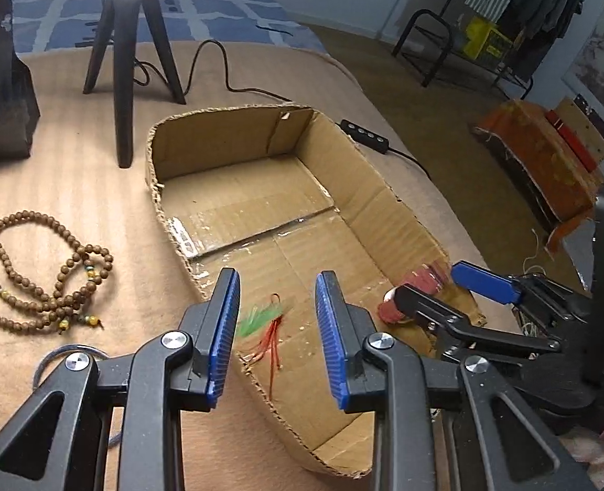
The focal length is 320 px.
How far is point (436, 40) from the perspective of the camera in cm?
144.1

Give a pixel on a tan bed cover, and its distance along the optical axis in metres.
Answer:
[75, 160], 0.235 metres

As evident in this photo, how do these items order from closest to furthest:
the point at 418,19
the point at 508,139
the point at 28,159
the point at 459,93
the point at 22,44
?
the point at 28,159
the point at 22,44
the point at 508,139
the point at 418,19
the point at 459,93

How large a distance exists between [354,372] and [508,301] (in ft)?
0.577

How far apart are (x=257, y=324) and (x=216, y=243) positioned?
70 mm

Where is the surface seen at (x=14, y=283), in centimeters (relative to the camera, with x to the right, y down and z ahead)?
(-20.5, 3.8, 16.5)

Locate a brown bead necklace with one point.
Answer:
(28,270)

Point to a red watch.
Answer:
[419, 284]

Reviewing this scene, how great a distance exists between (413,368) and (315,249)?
20.5 cm

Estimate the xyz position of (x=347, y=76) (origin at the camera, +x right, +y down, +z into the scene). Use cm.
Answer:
(8.7, -29.5, 51.4)

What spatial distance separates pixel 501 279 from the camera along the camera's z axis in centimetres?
19.9

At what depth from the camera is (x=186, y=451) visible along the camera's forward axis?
0.165 m

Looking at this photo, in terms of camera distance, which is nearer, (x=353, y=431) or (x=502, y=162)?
(x=353, y=431)

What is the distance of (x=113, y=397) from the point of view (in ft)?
0.215

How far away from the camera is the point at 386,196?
0.889 ft

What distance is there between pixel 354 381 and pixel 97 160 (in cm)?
28.3

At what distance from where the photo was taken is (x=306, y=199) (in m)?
0.301

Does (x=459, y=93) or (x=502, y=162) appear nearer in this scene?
(x=502, y=162)

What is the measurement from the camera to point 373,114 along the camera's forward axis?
473 millimetres

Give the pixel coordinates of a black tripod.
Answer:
[128,50]

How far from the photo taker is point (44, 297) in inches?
6.69
